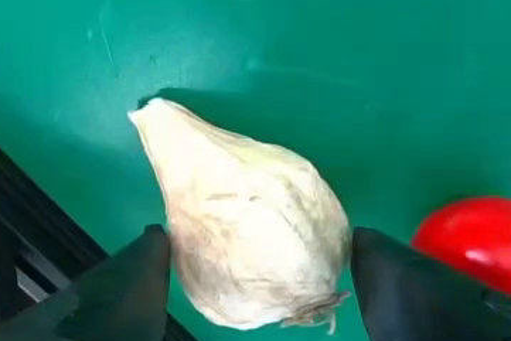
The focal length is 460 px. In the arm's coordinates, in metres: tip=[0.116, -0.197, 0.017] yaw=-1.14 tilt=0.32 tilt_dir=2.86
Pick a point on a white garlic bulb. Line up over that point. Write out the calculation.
White garlic bulb: pixel (251, 232)
Where the gripper would land: (263, 245)
Offset right in the picture ≈ -0.002 m
Offset up in the picture ≈ 0.008 m
Picture right, in the arm's axes = (cos(yaw), sin(yaw)) = (cos(-1.14), sin(-1.14)) = (0.418, -0.909)
Picture up, in the arm's axes = (-sin(yaw), cos(yaw)) = (0.909, 0.418)
Move = offset right * picture right + offset up * picture up = -0.002 * (0.418, -0.909) + 0.008 * (0.909, 0.418) = (0.006, 0.005) m
New position = tip + move = (0.116, -0.197) + (0.006, 0.005) = (0.122, -0.192) m
Distance to move = sqrt(0.006^2 + 0.005^2) = 0.008 m
Lined up already (within 0.02 m)? 0.008 < 0.02, so yes
